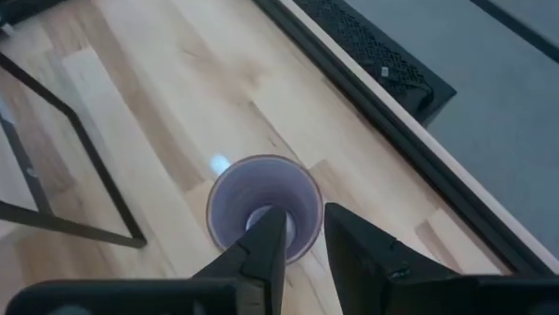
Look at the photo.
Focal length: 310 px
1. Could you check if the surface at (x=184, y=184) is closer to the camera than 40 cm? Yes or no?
Yes.
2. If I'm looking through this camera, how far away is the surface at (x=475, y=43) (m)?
1.53
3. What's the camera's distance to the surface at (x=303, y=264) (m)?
0.30
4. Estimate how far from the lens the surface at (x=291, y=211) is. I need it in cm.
30
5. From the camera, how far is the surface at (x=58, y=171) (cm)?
35
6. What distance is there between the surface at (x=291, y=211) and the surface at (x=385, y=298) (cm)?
24
